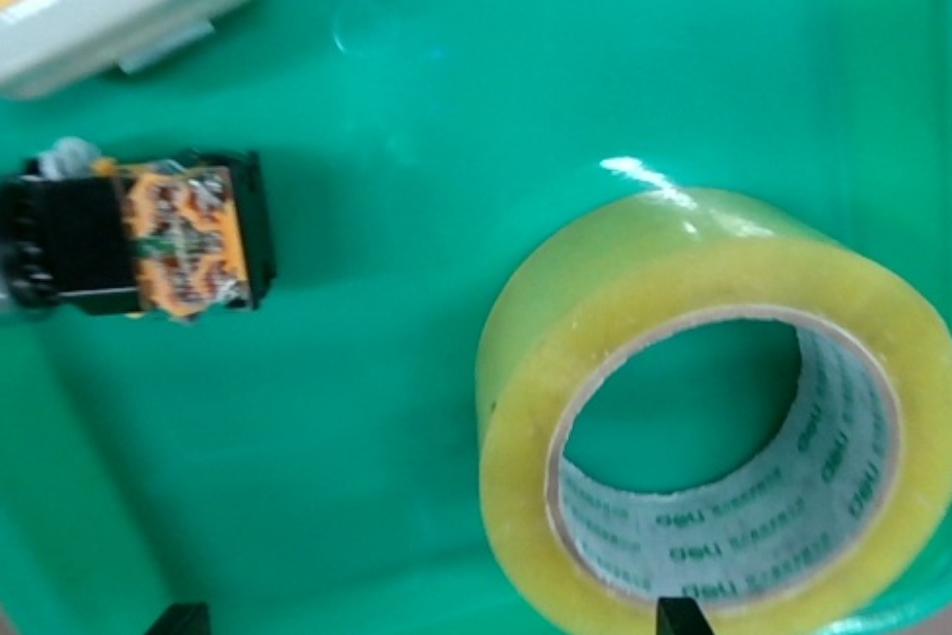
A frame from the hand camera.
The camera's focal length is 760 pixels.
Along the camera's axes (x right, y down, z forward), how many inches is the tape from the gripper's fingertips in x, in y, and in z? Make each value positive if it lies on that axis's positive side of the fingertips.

(3.6, -0.3, 1.2)

